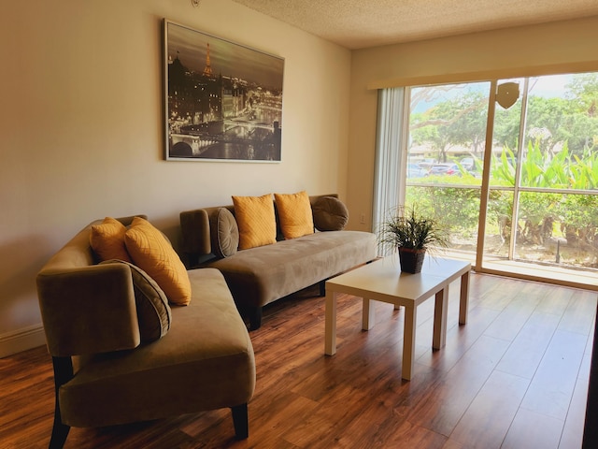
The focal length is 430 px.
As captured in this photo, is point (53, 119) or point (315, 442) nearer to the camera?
point (315, 442)

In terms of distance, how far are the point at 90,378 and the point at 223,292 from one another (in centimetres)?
87

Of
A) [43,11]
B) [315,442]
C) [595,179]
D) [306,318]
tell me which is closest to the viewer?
[315,442]

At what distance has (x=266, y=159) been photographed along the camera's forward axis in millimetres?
4148

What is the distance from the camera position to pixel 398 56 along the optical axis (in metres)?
4.88

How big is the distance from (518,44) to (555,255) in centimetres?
215

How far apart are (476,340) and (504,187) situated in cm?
232

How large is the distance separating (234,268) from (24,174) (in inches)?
53.6

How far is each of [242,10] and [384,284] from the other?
2.69m

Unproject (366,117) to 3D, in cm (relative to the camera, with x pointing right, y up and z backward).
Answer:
(81, 128, -518)

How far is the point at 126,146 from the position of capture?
2.99 m

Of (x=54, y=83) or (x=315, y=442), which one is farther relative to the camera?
(x=54, y=83)

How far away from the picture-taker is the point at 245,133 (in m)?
3.87

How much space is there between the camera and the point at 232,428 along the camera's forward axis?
72.7 inches

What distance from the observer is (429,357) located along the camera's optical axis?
101 inches

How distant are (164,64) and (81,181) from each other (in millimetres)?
1048

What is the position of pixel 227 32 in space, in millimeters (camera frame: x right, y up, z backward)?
(-598, 1606, -3611)

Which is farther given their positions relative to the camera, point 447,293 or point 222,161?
point 222,161

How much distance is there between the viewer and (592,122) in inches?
161

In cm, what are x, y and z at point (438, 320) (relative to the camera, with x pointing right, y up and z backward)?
(85, -58, -263)

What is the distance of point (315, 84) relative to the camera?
15.5 feet

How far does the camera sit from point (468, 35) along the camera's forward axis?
4.43 m

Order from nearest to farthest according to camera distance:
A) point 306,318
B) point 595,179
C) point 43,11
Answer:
1. point 43,11
2. point 306,318
3. point 595,179
